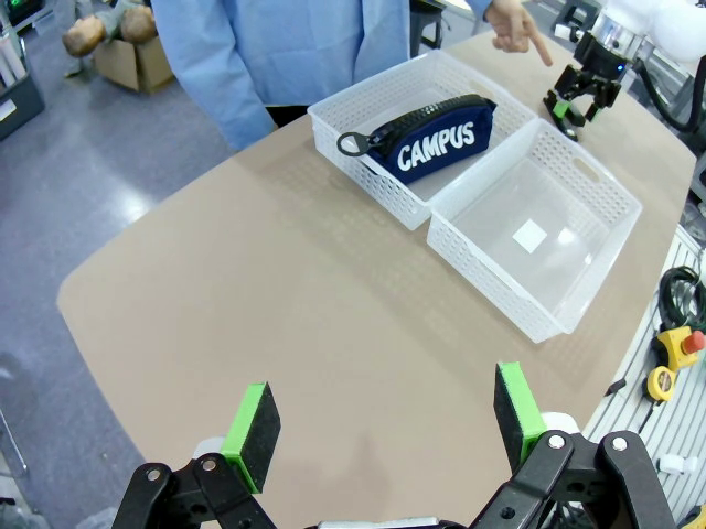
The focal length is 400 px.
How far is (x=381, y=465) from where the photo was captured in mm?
381

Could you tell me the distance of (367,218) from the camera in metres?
0.520

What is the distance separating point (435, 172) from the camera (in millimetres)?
568

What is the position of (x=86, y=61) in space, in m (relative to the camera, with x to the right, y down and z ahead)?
(-1.888, -1.476, 2.075)

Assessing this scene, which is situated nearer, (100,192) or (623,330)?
(623,330)

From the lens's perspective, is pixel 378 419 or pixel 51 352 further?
pixel 51 352

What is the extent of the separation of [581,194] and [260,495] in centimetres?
61.3

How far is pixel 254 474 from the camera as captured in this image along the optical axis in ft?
0.362

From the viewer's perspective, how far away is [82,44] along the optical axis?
1.487 m

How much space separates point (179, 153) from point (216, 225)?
147.0cm

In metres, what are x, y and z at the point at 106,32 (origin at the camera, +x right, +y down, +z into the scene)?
(-1.360, -1.304, 1.599)

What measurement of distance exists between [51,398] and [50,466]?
265 mm

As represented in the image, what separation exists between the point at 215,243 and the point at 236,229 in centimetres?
3.2

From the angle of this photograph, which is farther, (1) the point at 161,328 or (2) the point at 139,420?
(1) the point at 161,328

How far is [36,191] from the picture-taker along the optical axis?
156.4cm

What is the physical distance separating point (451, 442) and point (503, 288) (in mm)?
182

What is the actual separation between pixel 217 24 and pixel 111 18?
187.5 cm

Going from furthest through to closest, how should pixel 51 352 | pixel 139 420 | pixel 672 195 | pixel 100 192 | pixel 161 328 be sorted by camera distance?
pixel 100 192
pixel 51 352
pixel 672 195
pixel 161 328
pixel 139 420

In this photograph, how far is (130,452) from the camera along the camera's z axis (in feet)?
3.623

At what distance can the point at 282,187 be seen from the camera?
53.0cm

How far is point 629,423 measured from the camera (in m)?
0.549

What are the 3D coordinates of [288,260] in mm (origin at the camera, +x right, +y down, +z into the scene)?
(-81, -13, 481)

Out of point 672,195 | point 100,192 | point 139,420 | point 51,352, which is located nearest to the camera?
point 139,420
